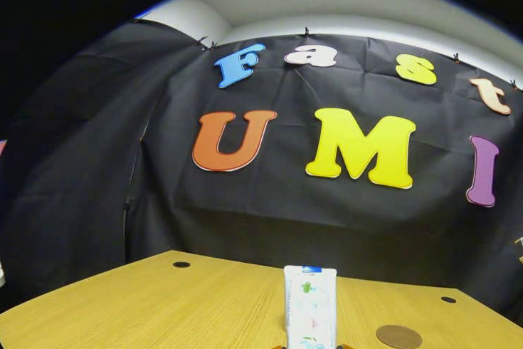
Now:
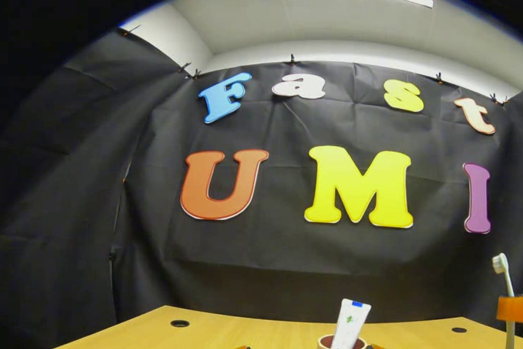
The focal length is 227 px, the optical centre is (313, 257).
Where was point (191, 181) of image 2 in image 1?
[203, 138]
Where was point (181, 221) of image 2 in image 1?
[191, 172]
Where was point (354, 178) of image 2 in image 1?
[357, 138]
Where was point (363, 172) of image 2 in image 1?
[366, 133]
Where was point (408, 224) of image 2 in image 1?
[407, 185]
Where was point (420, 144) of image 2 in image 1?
[428, 113]
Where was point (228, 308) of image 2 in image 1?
[228, 252]
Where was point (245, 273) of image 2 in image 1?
[246, 220]
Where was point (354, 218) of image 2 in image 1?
[354, 174]
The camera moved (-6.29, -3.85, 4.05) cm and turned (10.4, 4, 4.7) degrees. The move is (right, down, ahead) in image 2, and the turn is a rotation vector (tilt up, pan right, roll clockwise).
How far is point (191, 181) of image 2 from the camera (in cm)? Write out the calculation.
In image 1: (203, 138)
Lens distortion: too large to triangulate
Estimated depth ≈ 61.2 cm
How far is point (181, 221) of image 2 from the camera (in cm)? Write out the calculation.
In image 1: (191, 172)
Lens distortion: too large to triangulate
Estimated depth ≈ 60.5 cm
